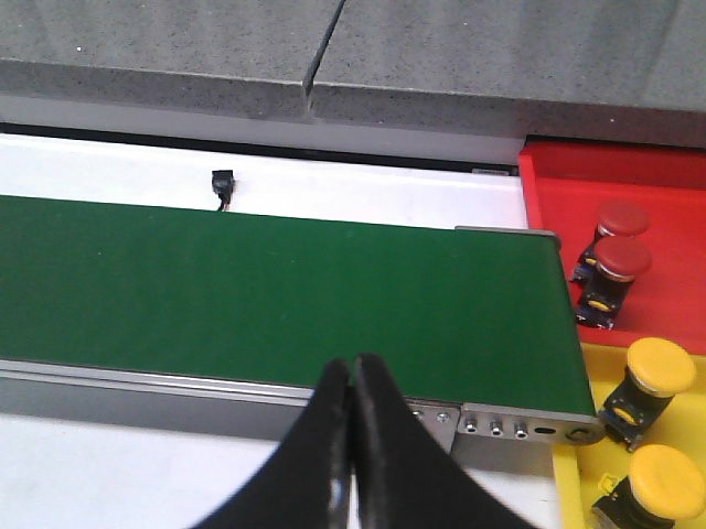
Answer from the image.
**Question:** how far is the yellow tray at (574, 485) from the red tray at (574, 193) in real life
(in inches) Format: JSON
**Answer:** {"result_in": 12.5}

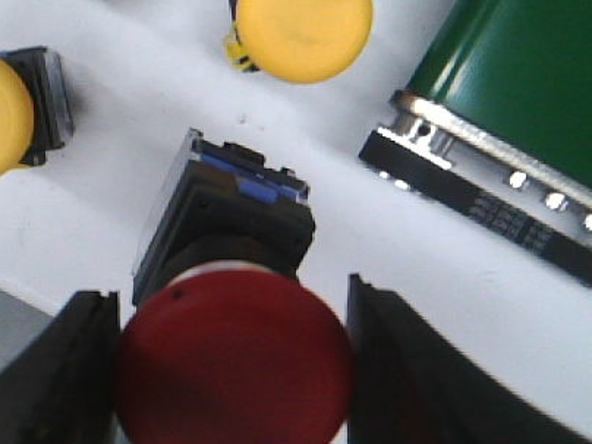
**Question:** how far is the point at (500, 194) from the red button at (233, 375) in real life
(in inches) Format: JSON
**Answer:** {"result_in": 7.6}

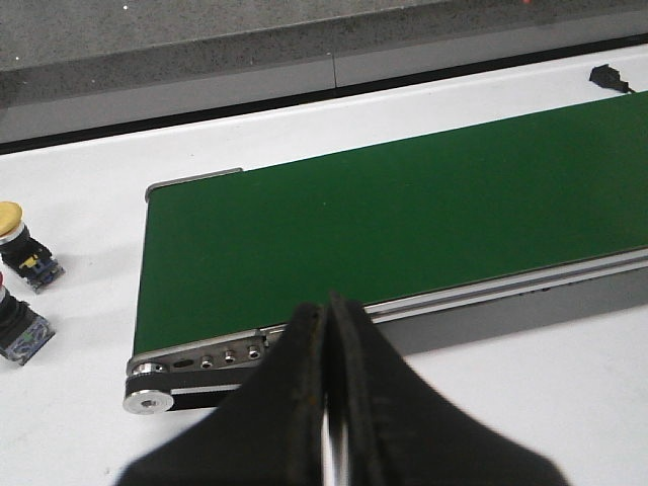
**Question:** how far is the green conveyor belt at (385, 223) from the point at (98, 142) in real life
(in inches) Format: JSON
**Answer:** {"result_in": 15.0}

